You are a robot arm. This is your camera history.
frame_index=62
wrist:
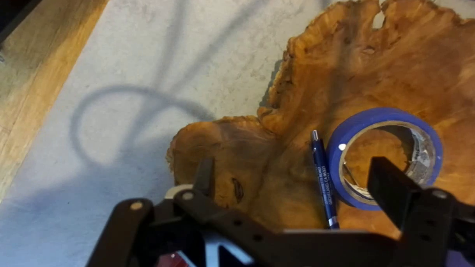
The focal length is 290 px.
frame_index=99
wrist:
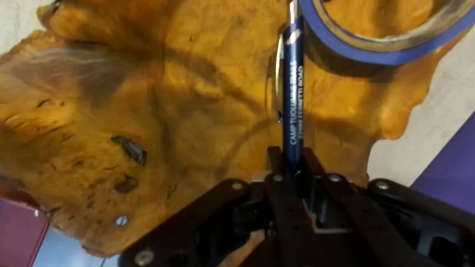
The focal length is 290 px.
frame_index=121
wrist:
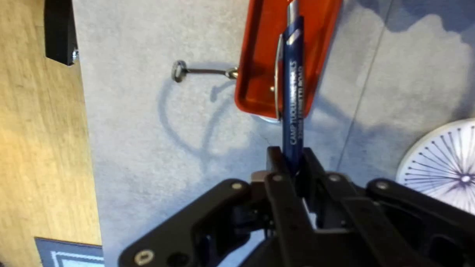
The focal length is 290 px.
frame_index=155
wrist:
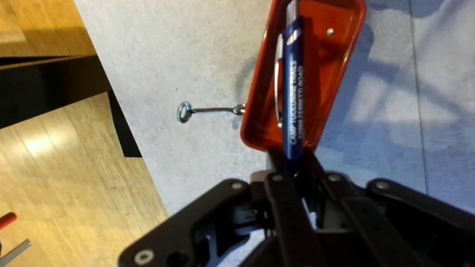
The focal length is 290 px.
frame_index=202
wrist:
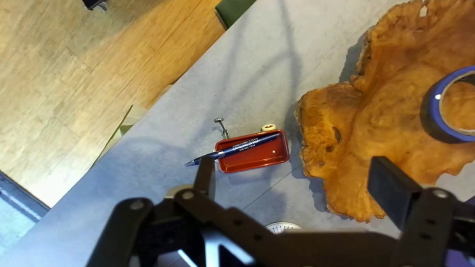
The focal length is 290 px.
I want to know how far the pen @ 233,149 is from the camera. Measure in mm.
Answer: 400
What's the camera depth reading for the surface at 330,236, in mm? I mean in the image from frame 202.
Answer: 94
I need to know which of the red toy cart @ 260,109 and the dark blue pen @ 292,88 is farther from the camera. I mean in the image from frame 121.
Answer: red toy cart
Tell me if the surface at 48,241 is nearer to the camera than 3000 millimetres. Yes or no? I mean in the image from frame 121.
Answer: Yes.
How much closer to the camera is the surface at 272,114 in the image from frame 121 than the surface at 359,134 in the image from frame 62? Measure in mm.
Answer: 51
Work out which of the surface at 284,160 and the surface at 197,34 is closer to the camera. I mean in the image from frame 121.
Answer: surface at 284,160
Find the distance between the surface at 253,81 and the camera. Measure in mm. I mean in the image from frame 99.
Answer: 187
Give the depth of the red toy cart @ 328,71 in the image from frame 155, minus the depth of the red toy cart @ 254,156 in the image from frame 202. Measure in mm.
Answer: -242
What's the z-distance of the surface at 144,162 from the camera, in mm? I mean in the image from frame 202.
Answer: 467
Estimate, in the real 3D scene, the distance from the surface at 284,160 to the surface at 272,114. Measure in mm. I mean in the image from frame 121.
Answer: 53
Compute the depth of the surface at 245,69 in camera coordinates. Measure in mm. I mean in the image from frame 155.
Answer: 216
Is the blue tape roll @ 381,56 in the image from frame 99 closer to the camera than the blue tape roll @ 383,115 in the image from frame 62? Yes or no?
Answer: Yes.
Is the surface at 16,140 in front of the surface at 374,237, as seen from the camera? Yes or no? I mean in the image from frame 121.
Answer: No.
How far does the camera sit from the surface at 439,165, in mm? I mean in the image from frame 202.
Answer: 402
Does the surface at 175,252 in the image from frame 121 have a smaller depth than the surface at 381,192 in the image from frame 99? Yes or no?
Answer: Yes.
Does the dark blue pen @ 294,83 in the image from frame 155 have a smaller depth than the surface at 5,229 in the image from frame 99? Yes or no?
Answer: Yes.
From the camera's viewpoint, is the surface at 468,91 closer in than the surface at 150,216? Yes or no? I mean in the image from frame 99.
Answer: No.
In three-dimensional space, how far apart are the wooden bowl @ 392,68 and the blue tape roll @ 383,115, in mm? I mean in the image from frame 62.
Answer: 39
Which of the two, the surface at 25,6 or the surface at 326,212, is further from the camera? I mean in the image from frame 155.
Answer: surface at 25,6
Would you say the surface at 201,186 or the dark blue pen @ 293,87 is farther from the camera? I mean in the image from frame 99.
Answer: surface at 201,186
